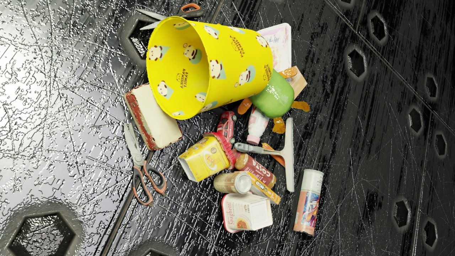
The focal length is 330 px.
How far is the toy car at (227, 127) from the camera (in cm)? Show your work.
Edges: (233, 112), (231, 147)
True size across the view ~ 10.8 cm
Size in pixels = sqrt((233 - 231)**2 + (147 - 112)**2) = 35 px
Depth = focal length * true size / size in pixels = 330 * 10.8 / 35 = 101.8 cm
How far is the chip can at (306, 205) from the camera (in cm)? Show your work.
Edges: (314, 170), (303, 232)
True size across the view ~ 21.9 cm
Size in pixels = sqrt((314 - 303)**2 + (232 - 170)**2) = 63 px
Depth = focal length * true size / size in pixels = 330 * 21.9 / 63 = 114.7 cm
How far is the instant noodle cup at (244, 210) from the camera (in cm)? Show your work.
Edges: (222, 212), (271, 212)
True size across the view ~ 14.3 cm
Size in pixels = 271 - 222 = 49 px
Depth = focal length * true size / size in pixels = 330 * 14.3 / 49 = 96.3 cm
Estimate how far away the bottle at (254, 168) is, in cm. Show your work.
Edges: (235, 156), (276, 179)
True size across the view ~ 14.8 cm
Size in pixels = sqrt((276 - 235)**2 + (179 - 156)**2) = 47 px
Depth = focal length * true size / size in pixels = 330 * 14.8 / 47 = 103.9 cm
